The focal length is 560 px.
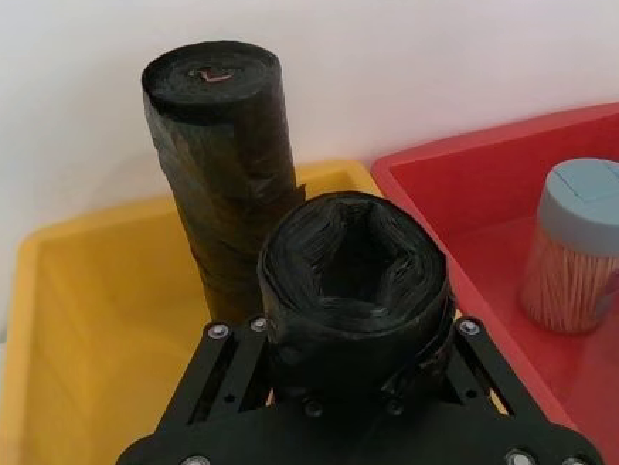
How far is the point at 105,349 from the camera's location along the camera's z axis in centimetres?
29.9

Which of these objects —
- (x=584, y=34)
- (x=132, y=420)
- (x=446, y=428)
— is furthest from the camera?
(x=584, y=34)

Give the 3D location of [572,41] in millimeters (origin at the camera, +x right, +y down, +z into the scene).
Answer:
(155, -112, 321)

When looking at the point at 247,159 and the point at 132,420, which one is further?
the point at 132,420

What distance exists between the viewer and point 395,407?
0.116 meters

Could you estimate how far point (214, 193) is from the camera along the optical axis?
188 millimetres

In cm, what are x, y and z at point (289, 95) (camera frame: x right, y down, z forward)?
(-1.0, -7.0, 28.6)

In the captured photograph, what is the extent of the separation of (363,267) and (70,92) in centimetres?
17.9

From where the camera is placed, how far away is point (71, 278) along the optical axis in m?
0.288

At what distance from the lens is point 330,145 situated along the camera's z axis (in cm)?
31.3

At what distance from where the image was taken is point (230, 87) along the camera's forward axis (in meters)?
0.185

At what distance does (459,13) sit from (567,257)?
0.136 m

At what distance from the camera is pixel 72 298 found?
0.955 ft

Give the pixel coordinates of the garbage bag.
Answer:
(353, 287)

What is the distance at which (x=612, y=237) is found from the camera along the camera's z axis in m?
0.256

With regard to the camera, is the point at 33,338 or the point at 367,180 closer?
the point at 33,338

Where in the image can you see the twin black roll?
[218, 159]

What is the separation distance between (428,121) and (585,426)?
180mm

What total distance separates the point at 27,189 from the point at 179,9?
0.115 meters
